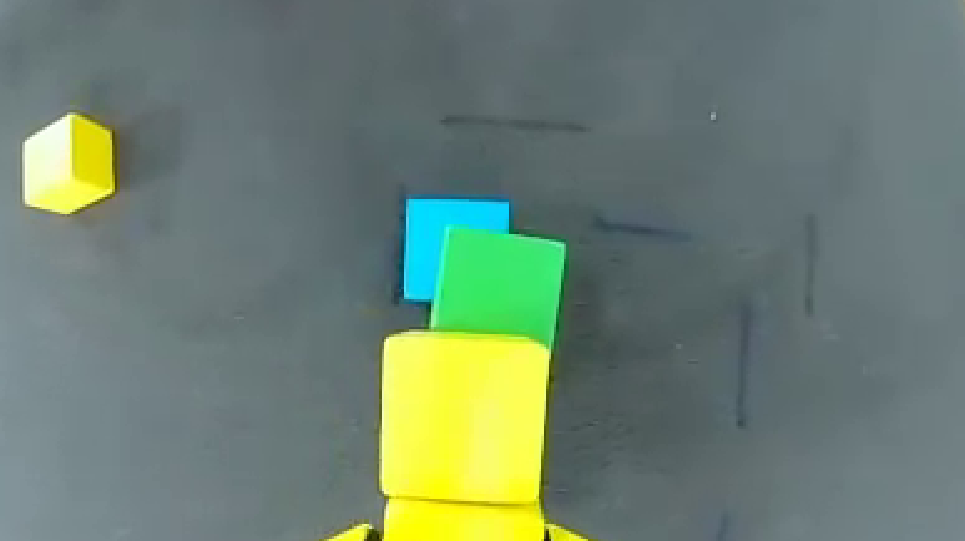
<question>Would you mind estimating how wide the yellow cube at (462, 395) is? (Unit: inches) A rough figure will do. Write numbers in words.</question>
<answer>one inch</answer>
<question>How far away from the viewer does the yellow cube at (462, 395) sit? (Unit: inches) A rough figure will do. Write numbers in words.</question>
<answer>four inches</answer>
